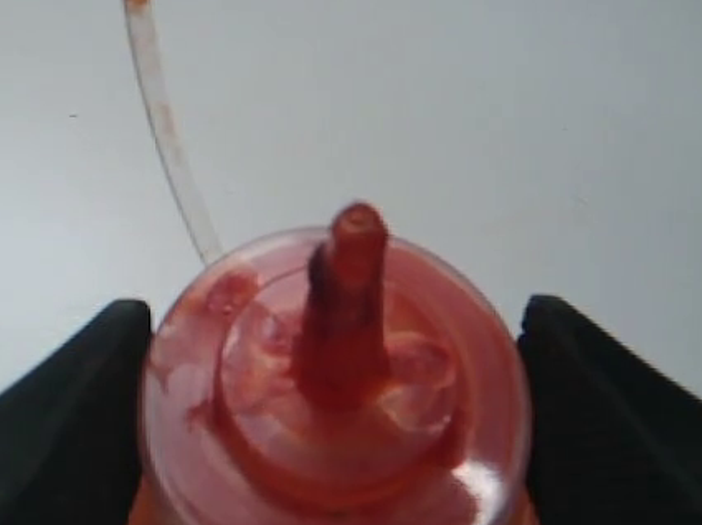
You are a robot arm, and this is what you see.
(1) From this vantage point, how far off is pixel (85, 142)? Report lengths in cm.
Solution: 32.6 centimeters.
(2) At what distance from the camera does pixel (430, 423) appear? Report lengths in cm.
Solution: 10.9 centimeters.
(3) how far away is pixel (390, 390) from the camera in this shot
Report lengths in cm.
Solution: 11.1 centimeters.
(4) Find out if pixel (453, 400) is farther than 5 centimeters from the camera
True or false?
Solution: True.
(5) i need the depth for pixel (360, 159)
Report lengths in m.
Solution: 0.348 meters.
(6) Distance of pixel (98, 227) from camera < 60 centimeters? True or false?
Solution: True.
